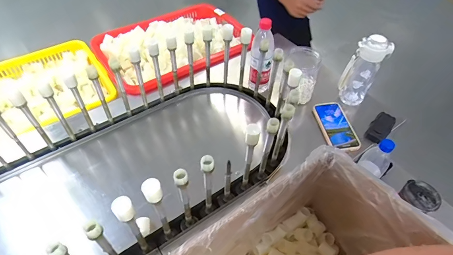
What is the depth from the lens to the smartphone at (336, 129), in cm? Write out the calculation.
Opposite edges: (324, 103), (348, 151)
Real span across the view ≈ 14.9 cm
Span in the image = √((348 − 324)² + (151 − 103)²) = 54 px
Focal length ≈ 290 px
Depth = focal length × real span ÷ span in the image = 290 × 14.9 ÷ 54 = 80.0 cm
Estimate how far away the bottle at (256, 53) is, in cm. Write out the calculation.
Opposite edges: (267, 17), (259, 92)
Real span across the view ≈ 21.1 cm
Span in the image = √((267 − 259)² + (92 − 17)²) = 75 px
Depth = focal length × real span ÷ span in the image = 290 × 21.1 ÷ 75 = 81.6 cm
